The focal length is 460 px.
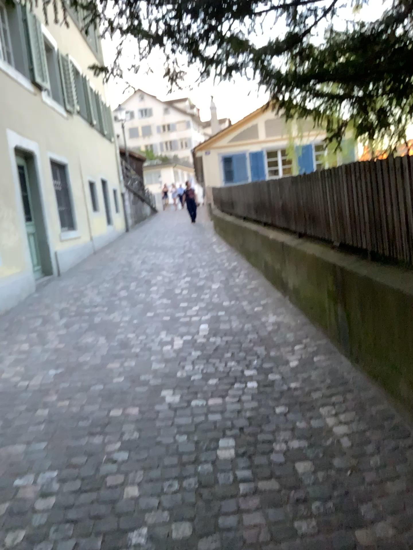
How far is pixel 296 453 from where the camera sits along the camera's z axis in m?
2.43

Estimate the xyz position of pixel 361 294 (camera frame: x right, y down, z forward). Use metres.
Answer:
(1.00, 0.16, 2.95)

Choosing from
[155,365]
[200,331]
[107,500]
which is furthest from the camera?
[200,331]

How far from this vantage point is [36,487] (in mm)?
2297

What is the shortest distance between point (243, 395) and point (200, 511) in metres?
1.16

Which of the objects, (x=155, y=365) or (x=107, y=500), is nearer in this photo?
(x=107, y=500)

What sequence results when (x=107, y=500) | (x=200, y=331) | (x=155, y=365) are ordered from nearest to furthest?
(x=107, y=500), (x=155, y=365), (x=200, y=331)

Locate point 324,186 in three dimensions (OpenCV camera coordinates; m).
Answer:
(0.96, -0.66, 3.71)

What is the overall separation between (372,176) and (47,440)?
2499 mm

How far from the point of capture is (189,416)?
290cm

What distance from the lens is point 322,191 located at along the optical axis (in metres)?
3.79

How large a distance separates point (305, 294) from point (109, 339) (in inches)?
76.5

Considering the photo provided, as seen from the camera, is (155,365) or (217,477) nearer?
(217,477)

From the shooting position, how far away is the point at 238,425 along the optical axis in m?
2.75

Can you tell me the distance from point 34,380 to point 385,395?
2588 mm

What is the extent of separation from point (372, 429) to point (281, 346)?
1467 mm

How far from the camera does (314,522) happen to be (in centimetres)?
194

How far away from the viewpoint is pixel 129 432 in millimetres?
2764

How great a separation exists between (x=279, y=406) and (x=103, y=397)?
48.6 inches

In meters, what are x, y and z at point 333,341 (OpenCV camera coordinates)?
(1.03, 0.58, 3.70)

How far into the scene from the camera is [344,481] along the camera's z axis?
85.7 inches

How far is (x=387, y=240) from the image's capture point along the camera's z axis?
9.07 ft
